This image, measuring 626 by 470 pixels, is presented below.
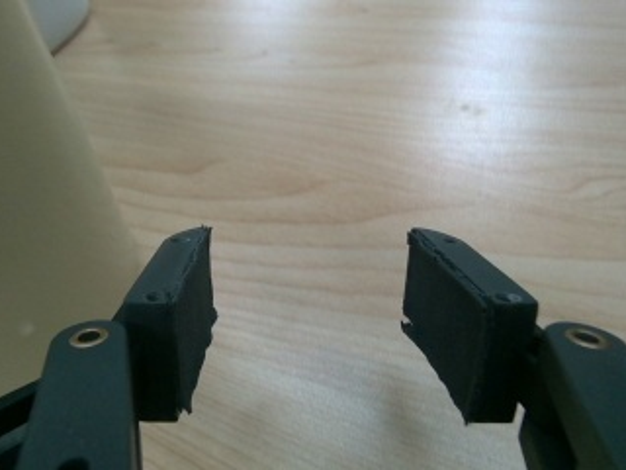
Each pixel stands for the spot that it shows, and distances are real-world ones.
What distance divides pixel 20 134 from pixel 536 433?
117 mm

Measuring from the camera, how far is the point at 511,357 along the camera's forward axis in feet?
0.245

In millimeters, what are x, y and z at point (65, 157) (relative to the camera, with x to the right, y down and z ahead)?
(-66, -21, 108)

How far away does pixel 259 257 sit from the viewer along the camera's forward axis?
159 mm

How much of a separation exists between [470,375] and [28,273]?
0.101 meters

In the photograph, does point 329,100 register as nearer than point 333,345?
No

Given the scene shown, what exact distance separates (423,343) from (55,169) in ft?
0.327

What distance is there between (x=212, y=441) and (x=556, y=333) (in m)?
0.094

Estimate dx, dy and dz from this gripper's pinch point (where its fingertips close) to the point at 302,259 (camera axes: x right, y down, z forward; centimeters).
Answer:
(-0.3, 0.3, 4.5)

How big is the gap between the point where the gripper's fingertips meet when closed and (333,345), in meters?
0.038

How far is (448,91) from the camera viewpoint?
217 mm

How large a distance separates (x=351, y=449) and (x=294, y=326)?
0.041 m

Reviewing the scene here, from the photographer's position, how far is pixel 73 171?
0.112 meters

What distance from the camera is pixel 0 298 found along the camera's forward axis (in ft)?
0.305

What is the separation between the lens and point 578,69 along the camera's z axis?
220 millimetres

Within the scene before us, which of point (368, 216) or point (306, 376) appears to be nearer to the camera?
point (306, 376)

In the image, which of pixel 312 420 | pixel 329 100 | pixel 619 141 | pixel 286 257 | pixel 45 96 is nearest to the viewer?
pixel 45 96

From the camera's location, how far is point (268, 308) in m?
0.146

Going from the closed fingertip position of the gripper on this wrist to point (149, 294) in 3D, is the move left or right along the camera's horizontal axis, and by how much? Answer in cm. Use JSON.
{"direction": "left", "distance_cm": 2.7}

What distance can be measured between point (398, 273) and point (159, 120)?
0.148 metres

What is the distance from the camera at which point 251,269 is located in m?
0.156

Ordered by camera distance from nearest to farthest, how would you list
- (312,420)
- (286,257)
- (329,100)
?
(312,420) < (286,257) < (329,100)

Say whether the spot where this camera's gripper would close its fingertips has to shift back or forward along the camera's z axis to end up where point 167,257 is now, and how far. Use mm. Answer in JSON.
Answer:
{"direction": "back", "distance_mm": 28}

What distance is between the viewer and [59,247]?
107 mm

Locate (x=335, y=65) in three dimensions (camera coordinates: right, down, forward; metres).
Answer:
(0.012, -0.094, 0.239)

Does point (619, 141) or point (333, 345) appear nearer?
point (333, 345)

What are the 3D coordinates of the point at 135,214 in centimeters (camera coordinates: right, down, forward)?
(-7.6, -0.9, 17.7)
